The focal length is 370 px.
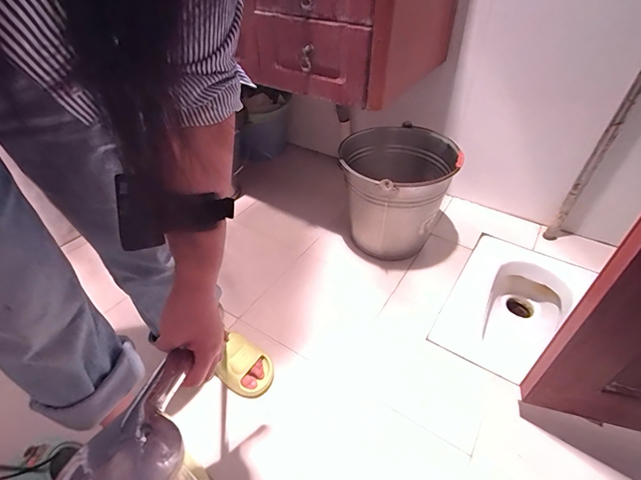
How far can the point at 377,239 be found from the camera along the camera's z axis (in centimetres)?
110.9

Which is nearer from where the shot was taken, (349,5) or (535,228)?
(349,5)

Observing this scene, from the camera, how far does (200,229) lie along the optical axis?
1.187 feet

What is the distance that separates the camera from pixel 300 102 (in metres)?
1.650

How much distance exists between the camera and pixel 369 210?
3.424 ft

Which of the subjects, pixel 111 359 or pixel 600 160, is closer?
pixel 111 359

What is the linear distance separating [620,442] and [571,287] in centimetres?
42.2

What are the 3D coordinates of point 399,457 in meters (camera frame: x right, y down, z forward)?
(0.156, 0.430, 0.728)

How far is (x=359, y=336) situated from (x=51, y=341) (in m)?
0.670

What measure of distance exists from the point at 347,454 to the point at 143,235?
0.624m

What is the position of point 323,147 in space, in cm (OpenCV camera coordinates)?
(1.3, -41.8, 166.8)

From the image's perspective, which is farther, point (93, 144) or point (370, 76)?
point (370, 76)

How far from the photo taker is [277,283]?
3.617ft

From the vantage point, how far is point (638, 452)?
731 millimetres

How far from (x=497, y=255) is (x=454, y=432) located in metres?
0.598

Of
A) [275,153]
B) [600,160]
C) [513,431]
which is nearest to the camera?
[513,431]

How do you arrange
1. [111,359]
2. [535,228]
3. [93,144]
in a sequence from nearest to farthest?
[93,144] < [111,359] < [535,228]

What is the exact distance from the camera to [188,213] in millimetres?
352

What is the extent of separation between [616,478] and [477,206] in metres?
0.843

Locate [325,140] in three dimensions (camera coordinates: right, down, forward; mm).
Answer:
(21, -440, 1629)

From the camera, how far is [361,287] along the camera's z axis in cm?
107.4

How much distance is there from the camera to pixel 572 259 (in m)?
1.083

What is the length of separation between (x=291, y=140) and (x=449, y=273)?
1072 mm
